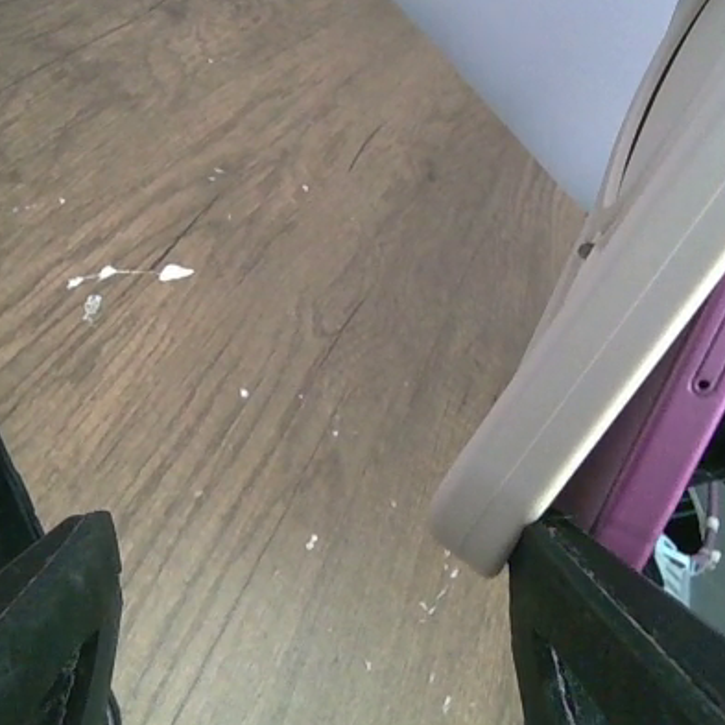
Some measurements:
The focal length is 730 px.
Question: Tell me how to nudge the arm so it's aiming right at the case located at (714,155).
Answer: right 4.6 cm, up 5.1 cm

